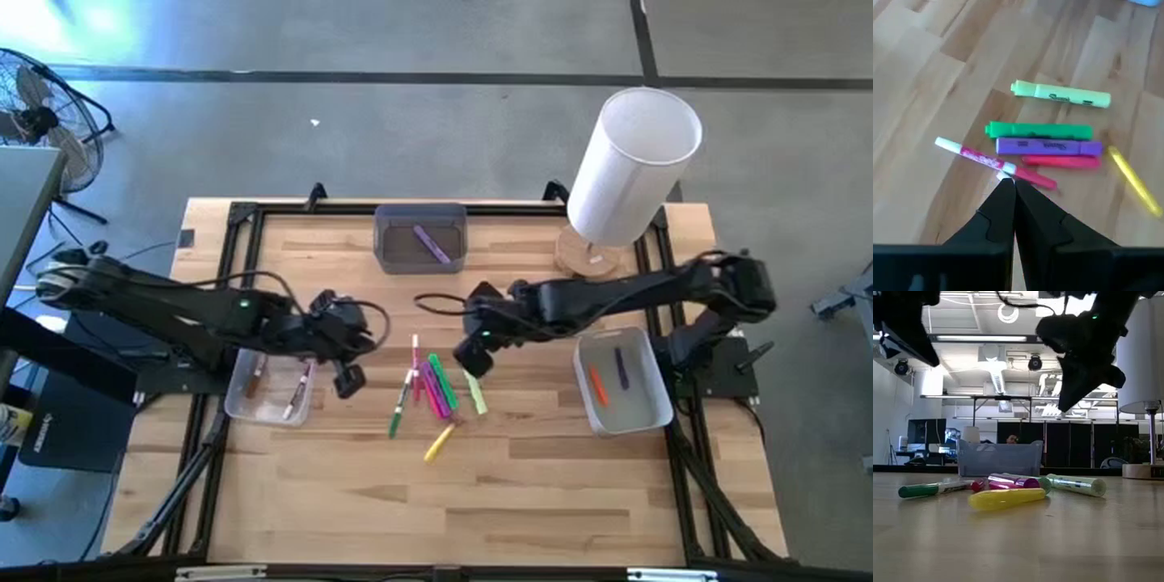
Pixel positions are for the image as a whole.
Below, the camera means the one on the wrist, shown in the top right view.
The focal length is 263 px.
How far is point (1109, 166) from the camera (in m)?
0.300
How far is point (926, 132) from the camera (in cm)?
28.9
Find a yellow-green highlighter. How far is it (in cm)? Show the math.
Position in the image: (1060, 95)
Edges: (1010, 87), (1109, 100)
Size in the image = √((1109 - 1010)² + (100 - 87)²) = 100 px
Actual size ≈ 12.2 cm
Depth = focal length · actual size / size in the image = 263 · 12.2 / 100 = 32.1 cm
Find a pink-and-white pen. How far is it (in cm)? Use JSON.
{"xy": [984, 158], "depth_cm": 27.8}
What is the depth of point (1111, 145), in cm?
31.1
